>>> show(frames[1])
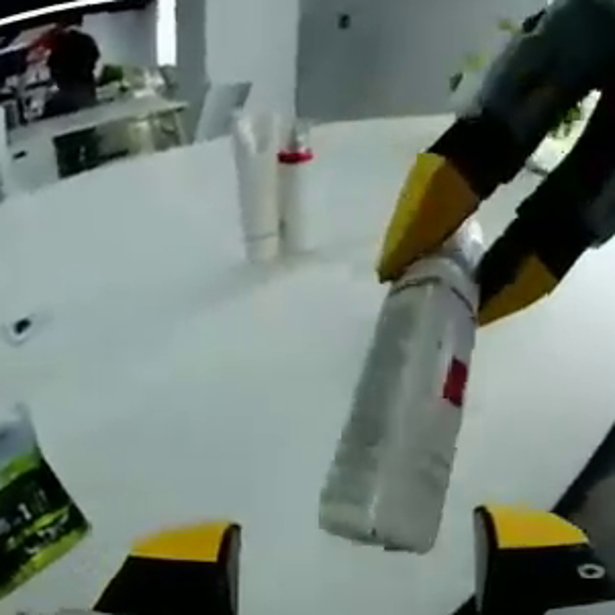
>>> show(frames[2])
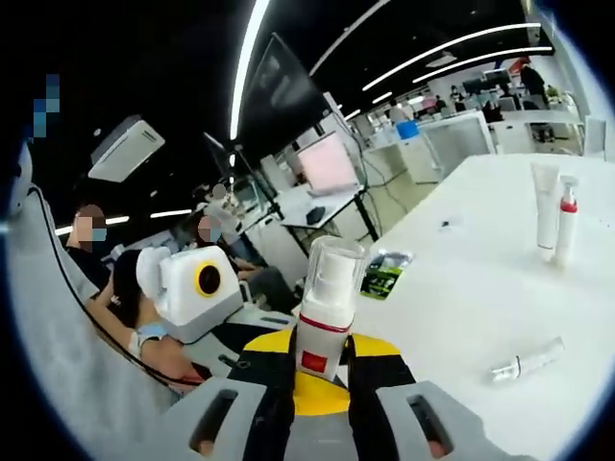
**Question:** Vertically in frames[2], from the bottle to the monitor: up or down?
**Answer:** up

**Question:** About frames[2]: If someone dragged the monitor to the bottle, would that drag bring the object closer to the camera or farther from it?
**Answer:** closer

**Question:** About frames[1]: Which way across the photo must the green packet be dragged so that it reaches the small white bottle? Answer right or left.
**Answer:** right

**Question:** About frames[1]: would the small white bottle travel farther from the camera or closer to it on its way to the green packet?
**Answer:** farther

